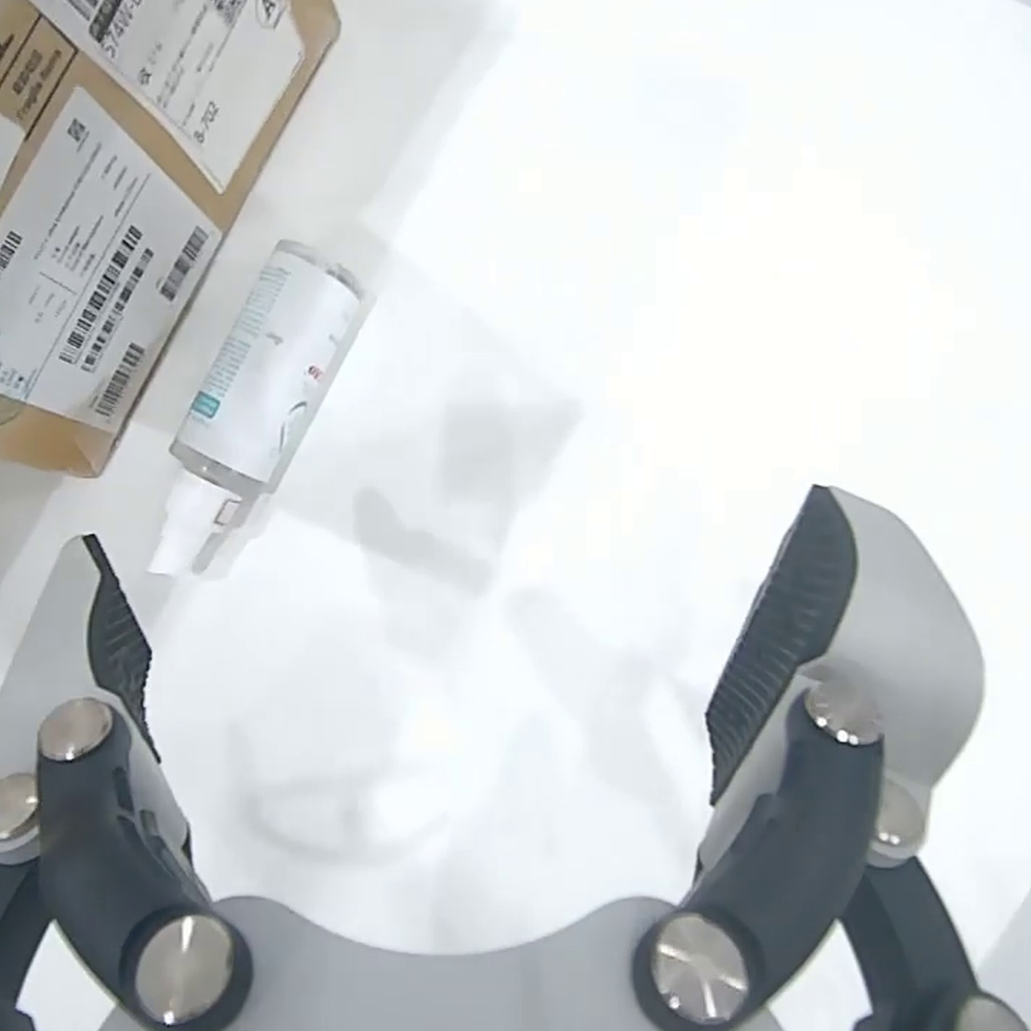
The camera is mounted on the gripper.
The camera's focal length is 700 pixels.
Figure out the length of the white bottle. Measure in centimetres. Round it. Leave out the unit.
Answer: 14
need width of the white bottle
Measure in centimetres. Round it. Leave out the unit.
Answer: 4
